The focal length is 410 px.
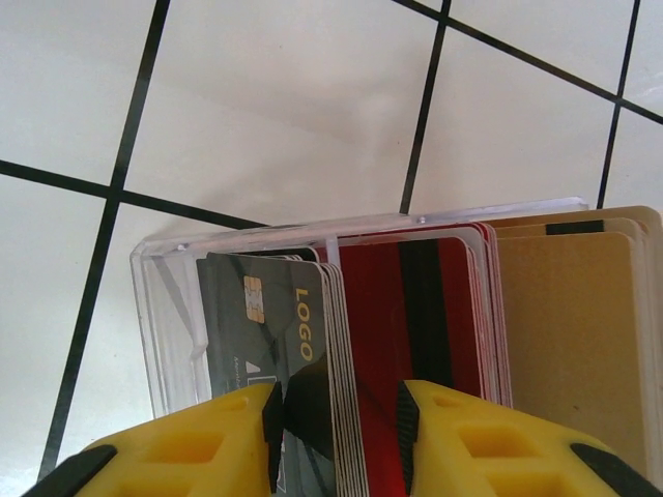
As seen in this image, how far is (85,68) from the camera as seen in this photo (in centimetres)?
12.5

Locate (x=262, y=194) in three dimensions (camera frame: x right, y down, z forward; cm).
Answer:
(-2.4, -2.0, 14.3)

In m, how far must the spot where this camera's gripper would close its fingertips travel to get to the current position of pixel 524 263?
0.054

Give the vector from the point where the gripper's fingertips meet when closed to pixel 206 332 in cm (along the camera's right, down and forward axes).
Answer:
(-4.4, -0.8, 4.4)

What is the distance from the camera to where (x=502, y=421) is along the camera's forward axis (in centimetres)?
7.0

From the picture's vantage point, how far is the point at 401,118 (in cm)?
15.9

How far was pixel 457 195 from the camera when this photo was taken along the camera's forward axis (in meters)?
0.167

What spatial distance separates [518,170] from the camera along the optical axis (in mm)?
177

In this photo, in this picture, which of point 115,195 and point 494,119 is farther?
point 494,119

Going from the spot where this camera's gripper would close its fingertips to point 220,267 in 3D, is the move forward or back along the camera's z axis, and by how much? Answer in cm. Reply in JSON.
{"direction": "forward", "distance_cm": 2.0}

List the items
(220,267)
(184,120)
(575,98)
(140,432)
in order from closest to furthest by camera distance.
1. (140,432)
2. (220,267)
3. (184,120)
4. (575,98)

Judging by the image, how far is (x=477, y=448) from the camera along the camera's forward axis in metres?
0.070

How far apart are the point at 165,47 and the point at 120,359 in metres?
0.102

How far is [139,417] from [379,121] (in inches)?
5.26

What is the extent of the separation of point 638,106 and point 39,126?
0.829 feet

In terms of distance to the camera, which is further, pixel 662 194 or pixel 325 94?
pixel 662 194

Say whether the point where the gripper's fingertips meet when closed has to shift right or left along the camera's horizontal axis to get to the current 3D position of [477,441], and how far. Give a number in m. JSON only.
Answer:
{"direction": "right", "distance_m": 0.023}

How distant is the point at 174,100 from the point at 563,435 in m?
0.137

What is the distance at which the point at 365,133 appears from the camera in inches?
6.07

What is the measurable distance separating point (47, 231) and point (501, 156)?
0.559ft

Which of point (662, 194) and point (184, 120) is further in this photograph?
point (662, 194)

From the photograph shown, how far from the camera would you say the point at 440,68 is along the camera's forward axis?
0.537 feet

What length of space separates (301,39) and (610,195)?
160mm

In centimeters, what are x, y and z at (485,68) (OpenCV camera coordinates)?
(6.5, -7.7, 17.0)

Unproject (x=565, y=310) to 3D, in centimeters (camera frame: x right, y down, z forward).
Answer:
(5.2, 1.3, 9.0)

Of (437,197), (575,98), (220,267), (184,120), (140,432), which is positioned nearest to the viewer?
(140,432)

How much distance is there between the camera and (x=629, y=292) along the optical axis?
8.2 centimetres
